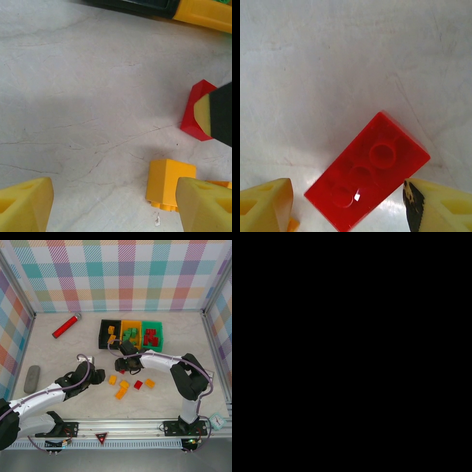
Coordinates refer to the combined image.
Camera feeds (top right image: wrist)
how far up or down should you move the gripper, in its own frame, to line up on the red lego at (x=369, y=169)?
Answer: It's 0.2 in up.
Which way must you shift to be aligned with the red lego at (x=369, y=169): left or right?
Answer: Right!
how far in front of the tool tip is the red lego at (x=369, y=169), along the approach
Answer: Around 0.3 in forward.
